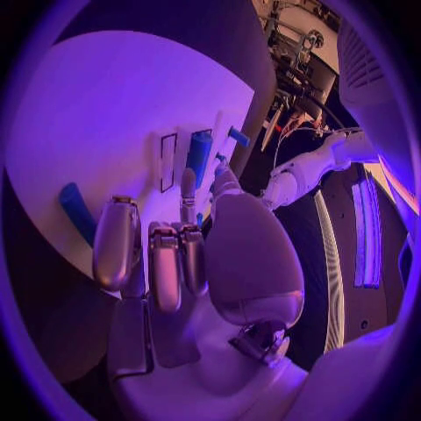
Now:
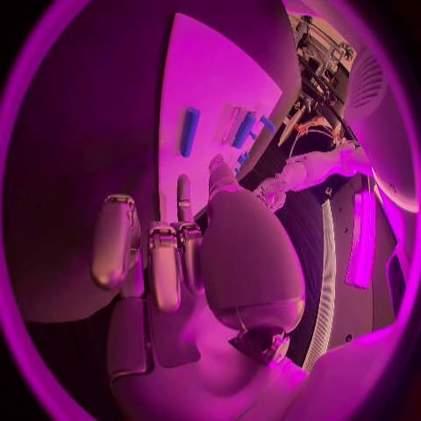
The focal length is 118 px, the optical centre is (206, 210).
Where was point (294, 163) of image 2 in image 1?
[280, 174]
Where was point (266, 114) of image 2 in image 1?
[237, 125]
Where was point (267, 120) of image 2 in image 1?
[239, 134]
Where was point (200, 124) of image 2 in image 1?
[111, 192]
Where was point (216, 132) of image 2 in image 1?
[152, 184]
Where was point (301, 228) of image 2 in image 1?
[297, 228]
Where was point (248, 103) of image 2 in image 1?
[200, 119]
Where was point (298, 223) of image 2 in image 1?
[294, 224]
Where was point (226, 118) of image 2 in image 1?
[159, 160]
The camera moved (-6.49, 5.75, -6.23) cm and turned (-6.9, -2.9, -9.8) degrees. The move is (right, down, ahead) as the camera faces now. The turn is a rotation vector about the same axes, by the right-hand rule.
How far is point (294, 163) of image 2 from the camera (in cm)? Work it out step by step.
Same point in image 1: (280, 174)
Lens distortion: too large to triangulate
Depth ≈ 38.0 cm
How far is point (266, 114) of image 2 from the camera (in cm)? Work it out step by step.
Same point in image 1: (237, 125)
Lens distortion: too large to triangulate
Depth ≈ 27.8 cm
